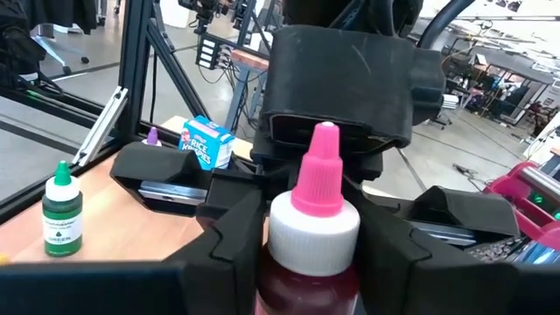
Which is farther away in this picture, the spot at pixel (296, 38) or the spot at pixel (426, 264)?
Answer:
spot at pixel (296, 38)
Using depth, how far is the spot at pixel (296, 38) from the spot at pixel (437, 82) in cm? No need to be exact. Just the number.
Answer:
5
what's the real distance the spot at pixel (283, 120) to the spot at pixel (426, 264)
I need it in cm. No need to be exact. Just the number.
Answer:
6
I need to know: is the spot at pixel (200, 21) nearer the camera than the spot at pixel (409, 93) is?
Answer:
No
